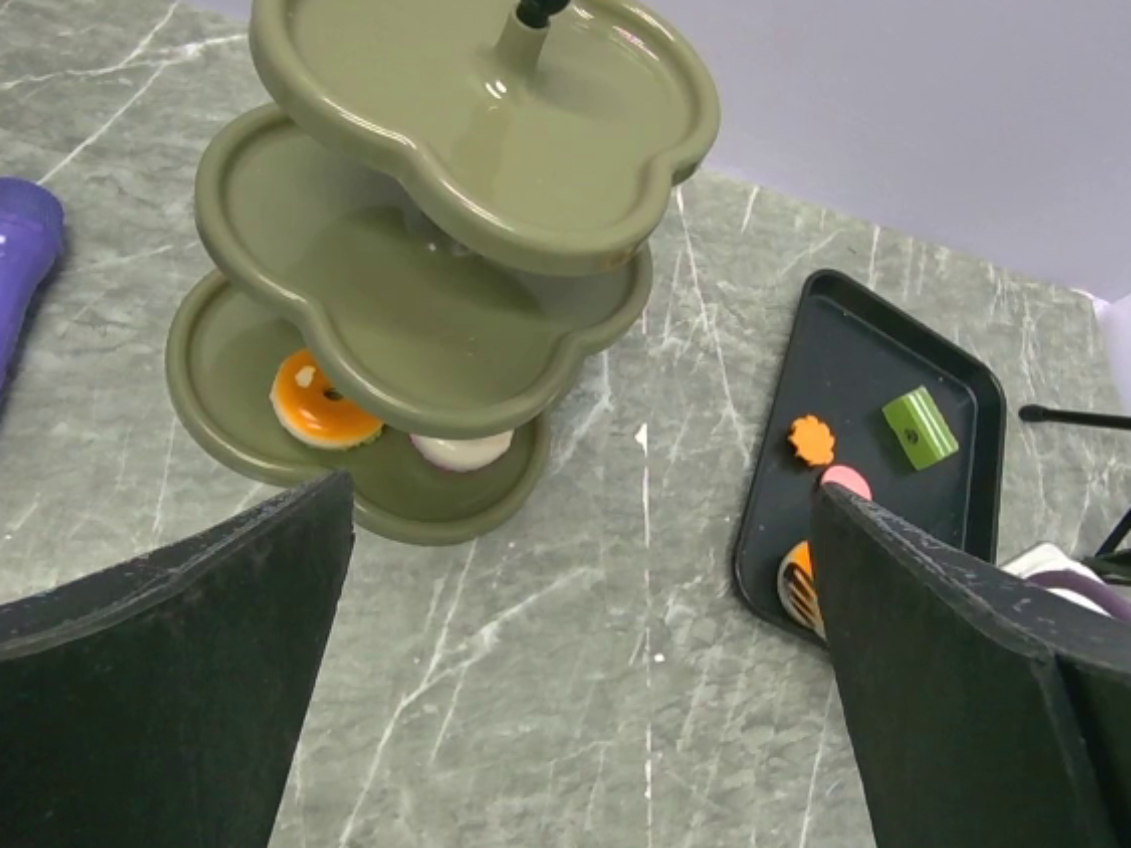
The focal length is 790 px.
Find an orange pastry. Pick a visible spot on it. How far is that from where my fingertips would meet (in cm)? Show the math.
Where the fingertips would meet: at (578, 494), depth: about 14.9 cm
Orange pastry: at (312, 396), depth: about 47.5 cm
Ahead = object depth - fingertip depth = 47.5 - 14.9 = 32.6 cm
Right of the fingertips: about -17.4 cm
Down from the fingertips: about -2.0 cm
Total distance = sqrt(ahead^2 + right^2 + down^2) = sqrt(32.6^2 + (-17.4)^2 + (-2.0)^2) = 37.0 cm
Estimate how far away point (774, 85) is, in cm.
67.0
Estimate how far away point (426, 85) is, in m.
0.318
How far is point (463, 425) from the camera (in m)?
0.372
